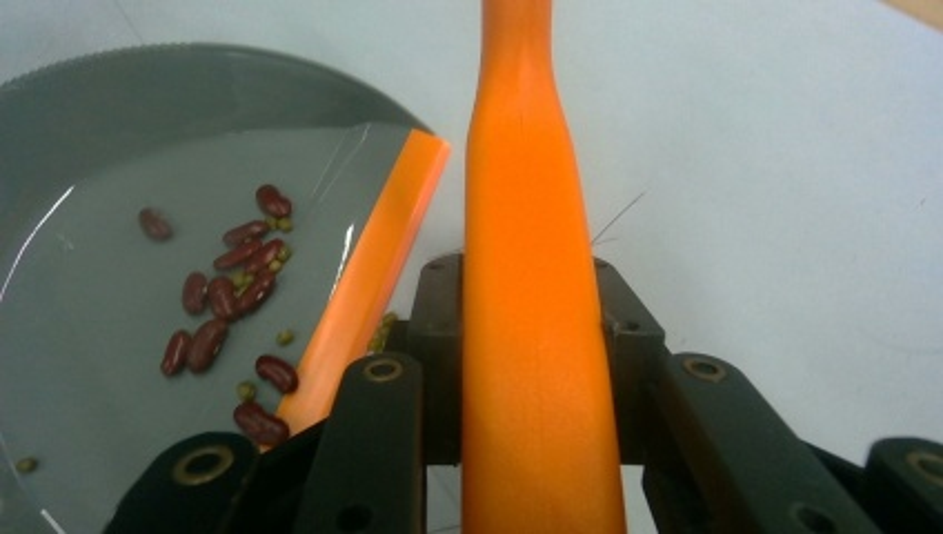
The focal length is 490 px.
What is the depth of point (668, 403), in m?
0.068
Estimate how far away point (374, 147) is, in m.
0.195
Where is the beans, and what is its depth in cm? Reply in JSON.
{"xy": [227, 292], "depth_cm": 16.2}
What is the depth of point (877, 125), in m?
0.197
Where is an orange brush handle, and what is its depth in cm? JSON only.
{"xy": [530, 254], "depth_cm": 8.4}
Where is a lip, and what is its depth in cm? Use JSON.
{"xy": [370, 272], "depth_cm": 16.2}
